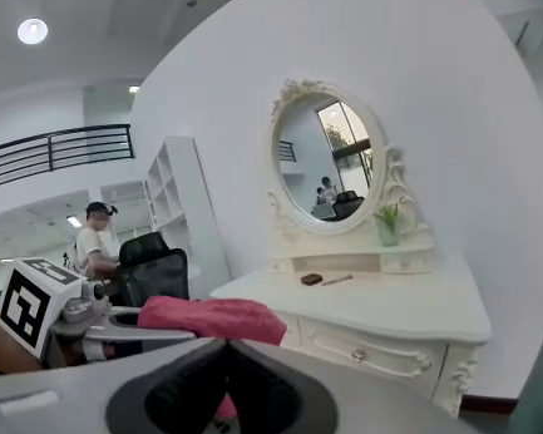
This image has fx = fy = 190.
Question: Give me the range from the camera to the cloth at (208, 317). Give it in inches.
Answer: About 6.7in.

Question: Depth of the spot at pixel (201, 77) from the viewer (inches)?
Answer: About 52.0in.

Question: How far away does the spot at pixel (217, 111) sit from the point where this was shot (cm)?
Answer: About 128.1cm.

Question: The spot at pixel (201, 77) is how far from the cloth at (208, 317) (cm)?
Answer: About 178.0cm.

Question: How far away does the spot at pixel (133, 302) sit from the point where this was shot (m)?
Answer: About 0.933m.

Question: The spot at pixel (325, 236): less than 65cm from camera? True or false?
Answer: False.

